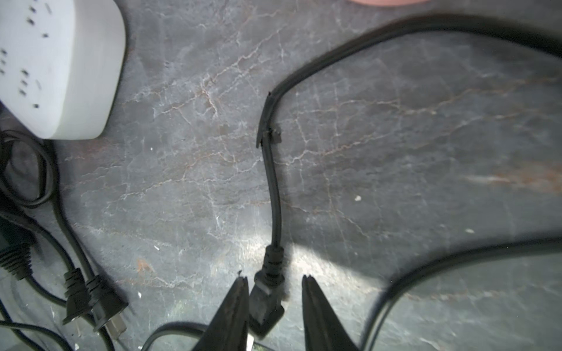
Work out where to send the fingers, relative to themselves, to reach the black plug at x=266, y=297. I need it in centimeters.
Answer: 0.5 centimetres left, 1.3 centimetres down and 0.3 centimetres forward in the gripper frame.
